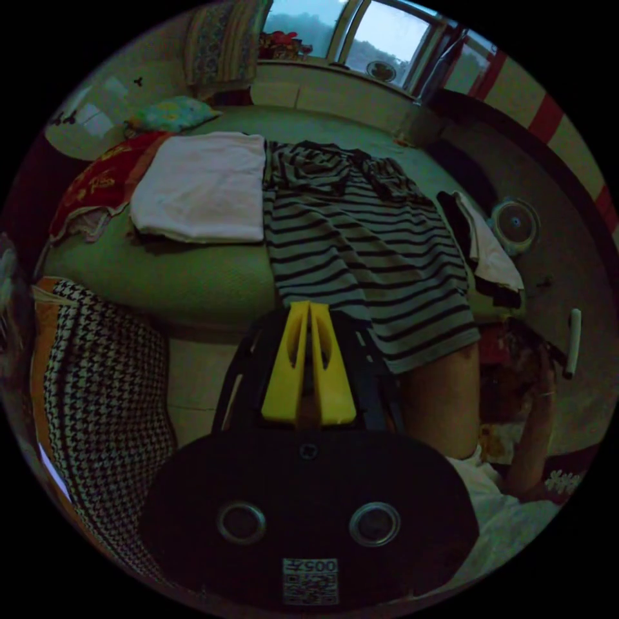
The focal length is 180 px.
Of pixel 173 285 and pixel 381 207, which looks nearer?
pixel 173 285

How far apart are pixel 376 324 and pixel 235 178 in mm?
623

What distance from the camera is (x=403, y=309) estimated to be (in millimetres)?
492

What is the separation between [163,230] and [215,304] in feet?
0.855

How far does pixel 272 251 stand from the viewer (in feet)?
1.580

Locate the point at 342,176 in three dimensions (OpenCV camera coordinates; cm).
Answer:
(11.7, -58.5, 62.6)

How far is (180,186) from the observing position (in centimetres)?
36.0

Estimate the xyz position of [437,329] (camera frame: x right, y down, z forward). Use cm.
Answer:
(34.1, 3.7, 43.3)

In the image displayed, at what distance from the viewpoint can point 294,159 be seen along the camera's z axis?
1.842 ft

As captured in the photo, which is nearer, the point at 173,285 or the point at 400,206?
the point at 173,285

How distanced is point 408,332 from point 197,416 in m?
1.205

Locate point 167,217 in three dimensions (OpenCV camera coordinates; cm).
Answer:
(-38.5, -25.9, 34.1)

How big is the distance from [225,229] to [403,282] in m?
0.549

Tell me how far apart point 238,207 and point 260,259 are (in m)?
0.179

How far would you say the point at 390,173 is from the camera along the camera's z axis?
0.721 m

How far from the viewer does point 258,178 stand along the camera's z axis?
1.587 feet

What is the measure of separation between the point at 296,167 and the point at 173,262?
563 mm

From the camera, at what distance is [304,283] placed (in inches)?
18.37

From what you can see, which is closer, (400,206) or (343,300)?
(343,300)

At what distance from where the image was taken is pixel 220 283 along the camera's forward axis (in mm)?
471

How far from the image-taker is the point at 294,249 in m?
0.493
